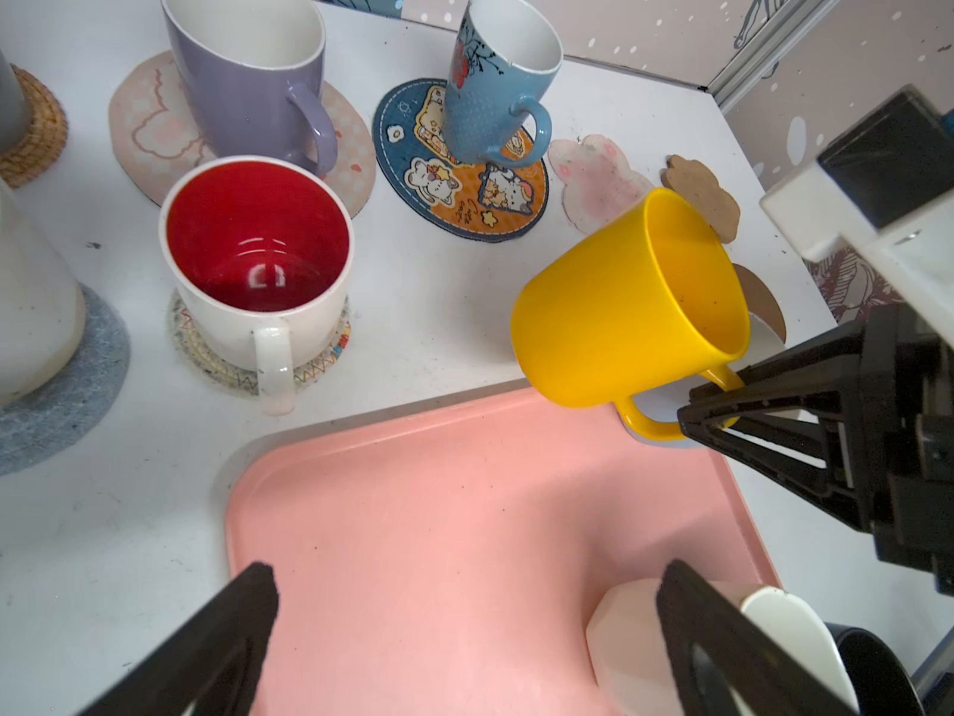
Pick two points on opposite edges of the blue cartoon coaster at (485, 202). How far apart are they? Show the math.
Actual size ≈ 17.4 cm
Edges: (379, 104), (530, 228)
Size in the image = √((530 − 379)² + (228 − 104)²) = 195 px
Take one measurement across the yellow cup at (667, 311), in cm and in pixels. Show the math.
Actual size ≈ 11.4 cm
Edges: (552, 400), (731, 263)
Size in the image = √((731 − 552)² + (400 − 263)²) = 225 px
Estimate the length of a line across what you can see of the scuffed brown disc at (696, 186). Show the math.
Actual size ≈ 12.1 cm
Edges: (669, 160), (737, 226)
Size in the image = √((737 − 669)² + (226 − 160)²) = 95 px
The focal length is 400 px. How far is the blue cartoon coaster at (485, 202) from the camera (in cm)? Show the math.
Distance from the camera = focal length × actual size / size in the image = 400 × 17.4 / 195 = 35.7 cm
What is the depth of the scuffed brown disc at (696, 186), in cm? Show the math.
Distance from the camera = focal length × actual size / size in the image = 400 × 12.1 / 95 = 50.9 cm
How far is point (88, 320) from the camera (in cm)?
22.2
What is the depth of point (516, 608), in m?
0.256
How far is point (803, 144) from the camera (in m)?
0.610
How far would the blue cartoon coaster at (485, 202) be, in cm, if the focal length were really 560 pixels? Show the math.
Distance from the camera = focal length × actual size / size in the image = 560 × 17.4 / 195 = 50.0 cm
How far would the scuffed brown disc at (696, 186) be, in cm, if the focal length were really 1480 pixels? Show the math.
Distance from the camera = focal length × actual size / size in the image = 1480 × 12.1 / 95 = 188.5 cm
